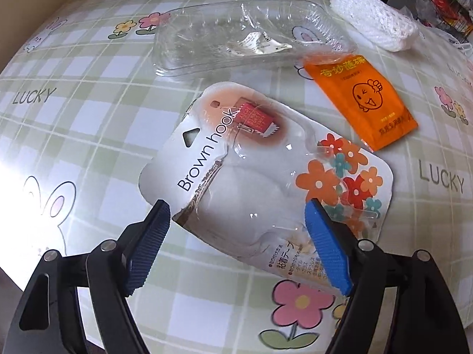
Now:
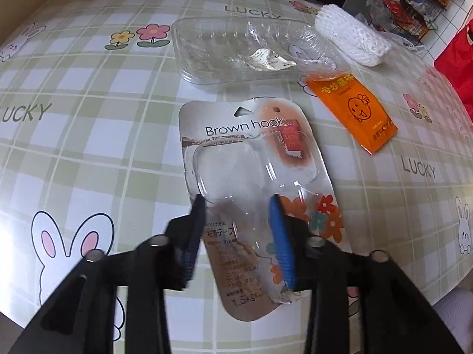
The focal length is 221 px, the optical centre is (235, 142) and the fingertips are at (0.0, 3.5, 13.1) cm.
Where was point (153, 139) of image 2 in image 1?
[123, 119]
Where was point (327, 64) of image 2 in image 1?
[330, 45]
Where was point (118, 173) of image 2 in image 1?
[89, 148]
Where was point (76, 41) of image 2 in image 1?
[87, 33]
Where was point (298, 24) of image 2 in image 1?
[303, 4]
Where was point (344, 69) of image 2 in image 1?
[349, 50]
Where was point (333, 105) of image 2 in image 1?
[333, 90]
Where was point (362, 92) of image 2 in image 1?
[374, 78]
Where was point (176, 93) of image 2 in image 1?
[155, 77]
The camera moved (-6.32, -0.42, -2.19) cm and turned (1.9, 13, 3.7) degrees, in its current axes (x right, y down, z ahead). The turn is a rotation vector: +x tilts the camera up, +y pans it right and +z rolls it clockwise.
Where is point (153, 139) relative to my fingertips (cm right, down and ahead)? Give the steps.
Match in image 1: (123, 119)
Lens distortion: too large to triangulate
Depth ≈ 16.0 cm
Right of the camera ≈ -6.3 cm
Down from the camera ≈ -0.3 cm
Offset = (right, down, depth) - fingertips = (-6.3, -0.3, 16.0) - (0.0, 3.5, 13.1) = (-6.3, -3.8, 2.9) cm
Between the fingers? no
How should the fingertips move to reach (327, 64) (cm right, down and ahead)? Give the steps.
Match in image 1: (330, 45)
Lens distortion: noticeable, but triangulation still works here
Corrected for the turn = (330, 45) rotated by (-1.9, -13, -3.7) degrees = (269, 56)
Disparity in x = 269 - 327 = -58 px
Pixels from centre = 269 - 235 = 34 px
Depth = (focal length × move right - pixels from centre × move ahead) / disparity = (221 × (-6.32) - 34 × (-2.19)) / (-58) = (-1396.72 - (-74.46)) / (-58) = -1322.26 / (-58) = 22.8 cm
Right of the camera ≈ 10.6 cm
Down from the camera ≈ -9.1 cm
Offset = (right, down, depth) - fingertips = (10.6, -9.1, 22.8) - (0.0, 3.5, 13.1) = (10.6, -12.6, 9.7) cm
Between the fingers? no
